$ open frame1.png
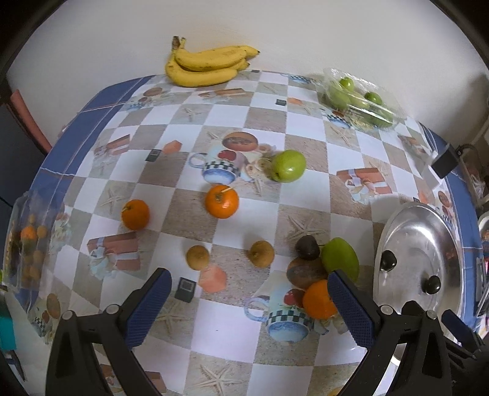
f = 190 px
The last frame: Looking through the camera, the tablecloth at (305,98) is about 0.32 m away.
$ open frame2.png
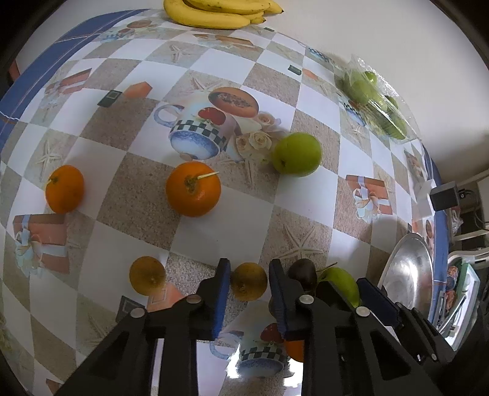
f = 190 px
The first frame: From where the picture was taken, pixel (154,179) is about 0.24 m away.
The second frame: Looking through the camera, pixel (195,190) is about 0.11 m away.
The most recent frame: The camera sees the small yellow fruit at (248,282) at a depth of 0.11 m.
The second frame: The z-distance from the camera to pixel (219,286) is 0.09 m.
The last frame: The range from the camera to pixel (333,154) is 0.19 m.
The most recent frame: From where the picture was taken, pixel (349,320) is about 0.06 m away.
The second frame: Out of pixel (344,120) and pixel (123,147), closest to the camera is pixel (123,147).
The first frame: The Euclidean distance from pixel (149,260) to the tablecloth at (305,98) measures 0.40 m.
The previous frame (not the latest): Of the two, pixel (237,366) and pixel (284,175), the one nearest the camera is pixel (237,366).
